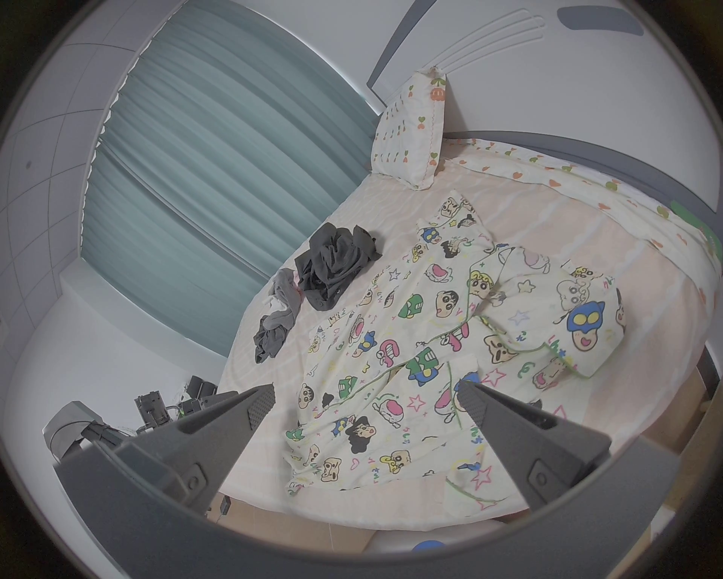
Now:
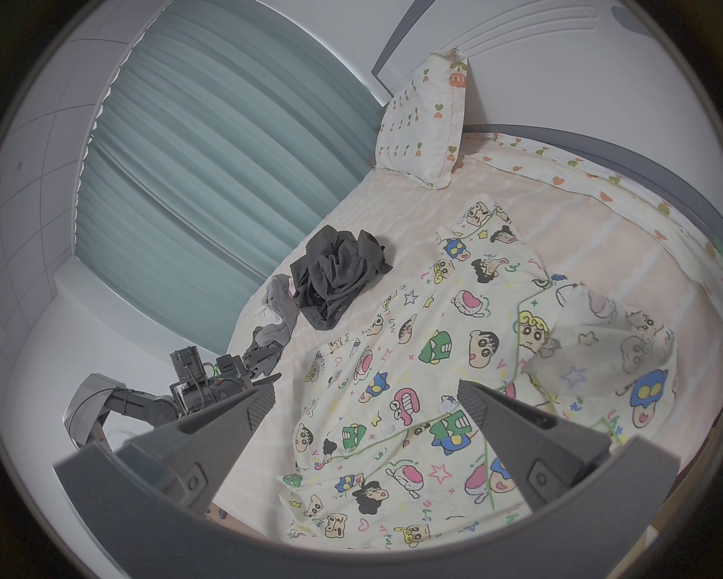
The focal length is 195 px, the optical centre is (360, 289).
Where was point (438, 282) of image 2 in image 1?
[415, 260]
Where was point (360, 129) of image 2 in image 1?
[358, 137]
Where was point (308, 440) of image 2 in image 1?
[310, 397]
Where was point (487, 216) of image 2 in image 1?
[456, 208]
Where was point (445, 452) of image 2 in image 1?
[419, 384]
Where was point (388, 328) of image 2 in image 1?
[376, 300]
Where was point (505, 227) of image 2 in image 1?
[469, 215]
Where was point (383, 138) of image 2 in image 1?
[377, 146]
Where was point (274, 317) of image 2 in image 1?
[280, 306]
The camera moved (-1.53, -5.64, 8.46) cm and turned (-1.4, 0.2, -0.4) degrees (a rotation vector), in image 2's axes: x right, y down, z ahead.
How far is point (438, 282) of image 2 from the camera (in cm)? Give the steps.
In image 1: (415, 260)
Lens distortion: small
With the camera's turn undone = (415, 260) rotated by (1.4, -0.2, 0.4) degrees = (415, 256)
Parallax in y = 256 - 282 = -26 px
Pixels from centre = 256 - 289 = -33 px
Depth = (focal length * move down - pixels from centre * move ahead) / parallax = (195 * (-5.64) - (-33) * 8.46) / (-26) = (-1099.8 - (-279.18)) / (-26) = -820.62 / (-26) = 31.6 cm
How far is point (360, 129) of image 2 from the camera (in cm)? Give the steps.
In image 1: (358, 137)
Lens distortion: too large to triangulate
Depth by eye: about 118.6 cm
